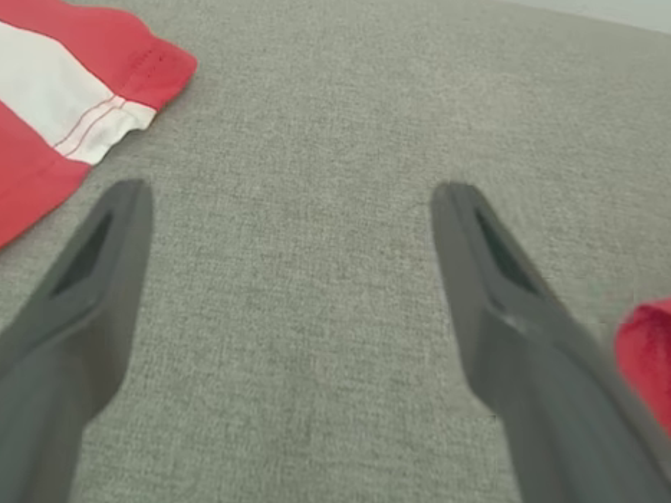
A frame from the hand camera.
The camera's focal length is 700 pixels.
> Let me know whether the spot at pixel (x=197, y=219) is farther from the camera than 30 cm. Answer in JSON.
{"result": false}
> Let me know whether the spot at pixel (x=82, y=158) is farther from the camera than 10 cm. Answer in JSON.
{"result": true}
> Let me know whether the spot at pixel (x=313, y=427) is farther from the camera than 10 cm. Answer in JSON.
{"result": true}
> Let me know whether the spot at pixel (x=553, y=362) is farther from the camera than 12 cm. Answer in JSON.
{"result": false}
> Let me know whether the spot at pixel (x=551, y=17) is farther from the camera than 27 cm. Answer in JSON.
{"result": true}
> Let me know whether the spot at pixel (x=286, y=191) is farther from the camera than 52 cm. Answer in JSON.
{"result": false}
